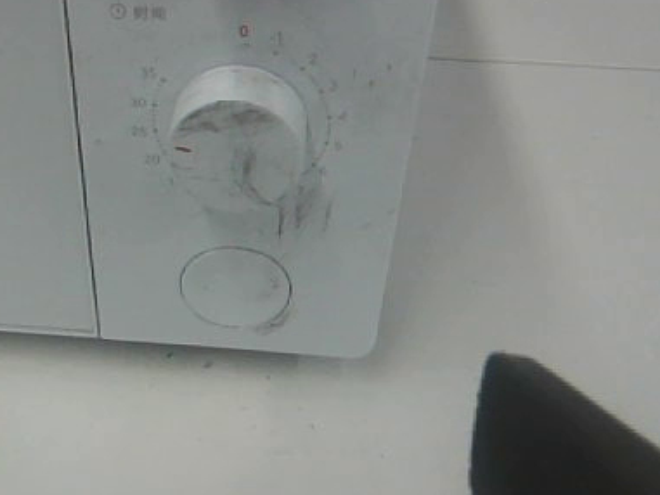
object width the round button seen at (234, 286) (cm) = 3.5
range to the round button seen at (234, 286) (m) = 0.276
